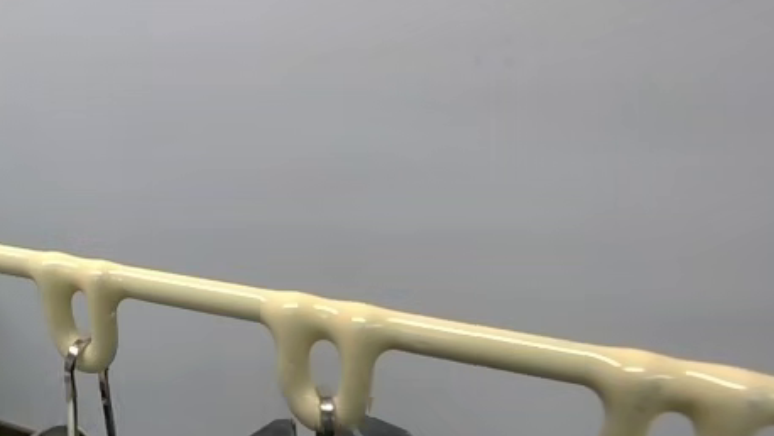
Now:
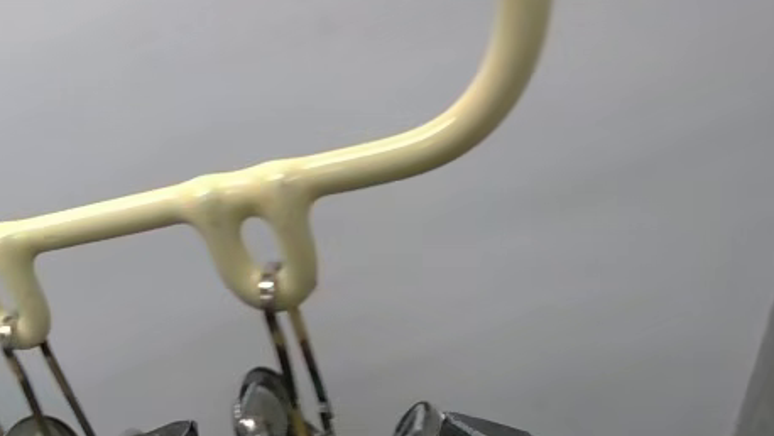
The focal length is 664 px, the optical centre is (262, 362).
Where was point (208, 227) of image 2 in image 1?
moved
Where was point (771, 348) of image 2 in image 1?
out of view
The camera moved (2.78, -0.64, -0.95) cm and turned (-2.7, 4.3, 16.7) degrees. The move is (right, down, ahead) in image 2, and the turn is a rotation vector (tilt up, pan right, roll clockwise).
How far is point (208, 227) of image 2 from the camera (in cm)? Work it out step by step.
Same point in image 1: it moved, so can't triangulate
Depth by eye ≈ 15.5 cm
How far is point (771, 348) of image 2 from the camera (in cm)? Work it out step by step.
Same point in image 1: out of view, so can't triangulate
Depth by eye ≈ 78.5 cm
